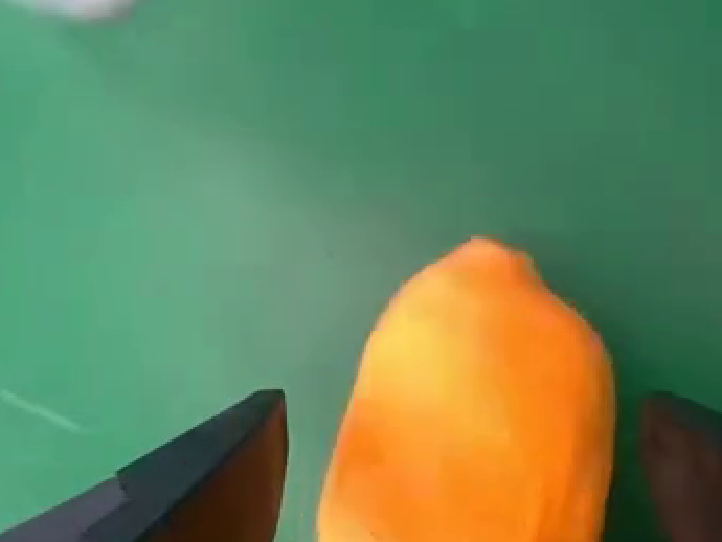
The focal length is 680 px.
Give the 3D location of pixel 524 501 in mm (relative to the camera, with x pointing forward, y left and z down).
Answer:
(96, -24, 34)

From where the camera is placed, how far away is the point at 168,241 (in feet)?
0.554

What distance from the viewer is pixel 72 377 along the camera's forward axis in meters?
0.173

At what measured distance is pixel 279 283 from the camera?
160 mm

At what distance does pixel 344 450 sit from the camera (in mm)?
113

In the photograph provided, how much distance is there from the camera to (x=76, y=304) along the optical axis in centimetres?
17.5

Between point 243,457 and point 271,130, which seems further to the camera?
point 271,130

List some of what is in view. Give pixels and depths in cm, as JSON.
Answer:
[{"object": "lemon", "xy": [463, 461], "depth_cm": 9.9}]

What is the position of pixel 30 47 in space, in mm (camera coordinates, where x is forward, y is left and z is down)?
(185, 85, -58)

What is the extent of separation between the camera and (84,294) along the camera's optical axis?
174 mm

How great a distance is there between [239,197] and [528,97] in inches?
2.77

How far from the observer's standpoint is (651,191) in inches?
5.47

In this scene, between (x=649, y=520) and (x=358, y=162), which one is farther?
(x=358, y=162)

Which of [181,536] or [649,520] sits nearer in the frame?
[181,536]

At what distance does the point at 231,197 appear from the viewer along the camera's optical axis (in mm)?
165

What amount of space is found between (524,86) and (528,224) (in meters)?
0.030

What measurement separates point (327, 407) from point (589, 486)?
0.068m
